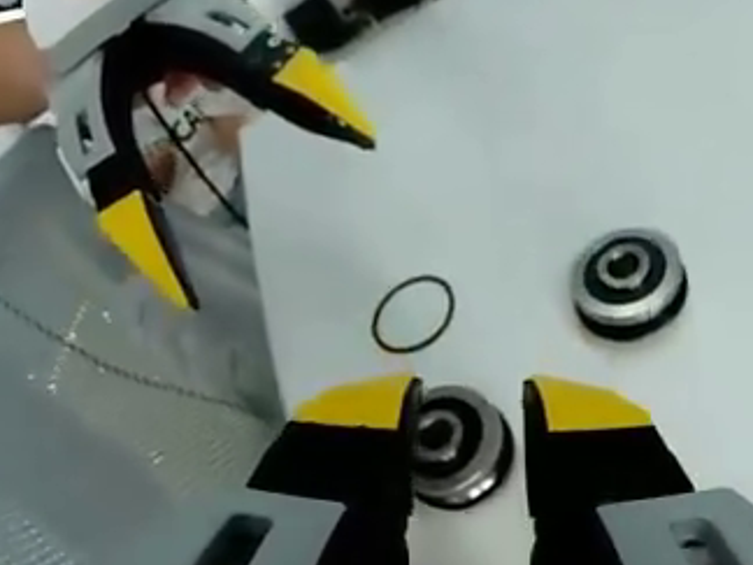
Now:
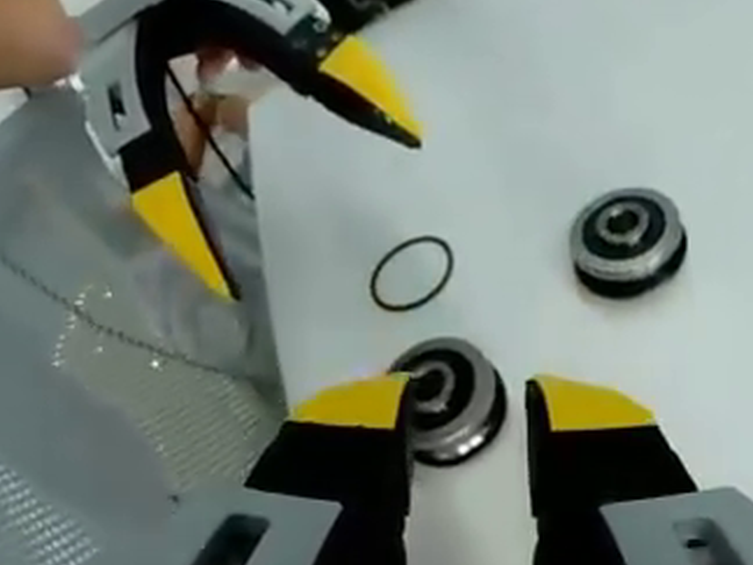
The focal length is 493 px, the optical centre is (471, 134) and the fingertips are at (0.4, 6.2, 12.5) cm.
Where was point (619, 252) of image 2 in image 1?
[621, 296]
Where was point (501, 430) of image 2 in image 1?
[508, 473]
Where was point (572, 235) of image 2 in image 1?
[573, 278]
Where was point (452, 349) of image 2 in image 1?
[458, 398]
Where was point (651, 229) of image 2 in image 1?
[653, 271]
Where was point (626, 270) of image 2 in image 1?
[629, 315]
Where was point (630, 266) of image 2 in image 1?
[633, 310]
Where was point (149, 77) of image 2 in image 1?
[115, 103]
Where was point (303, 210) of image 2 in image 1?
[299, 244]
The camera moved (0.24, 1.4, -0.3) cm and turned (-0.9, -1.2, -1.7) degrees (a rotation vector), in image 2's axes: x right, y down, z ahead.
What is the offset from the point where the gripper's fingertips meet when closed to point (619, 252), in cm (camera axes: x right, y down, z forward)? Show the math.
In image 1: (621, 296)
Lens distortion: too large to triangulate
Depth ≈ 16.1 cm
Right of the camera ≈ 5.1 cm
Down from the camera ≈ 4.1 cm
From the fingertips = (right, down, depth) - fingertips = (5.1, 4.1, 16.1) - (0.4, 6.2, 12.5) = (4.7, -2.1, 3.6) cm
Is that point where the fingertips would close? no
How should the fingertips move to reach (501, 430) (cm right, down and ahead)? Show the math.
In image 1: (508, 473)
Lens distortion: too large to triangulate
Depth ≈ 14.0 cm
Right of the camera ≈ 1.0 cm
Down from the camera ≈ 9.7 cm
From the fingertips = (right, down, depth) - fingertips = (1.0, 9.7, 14.0) - (0.4, 6.2, 12.5) = (0.6, 3.5, 1.5) cm
Is that point where the fingertips would close? no
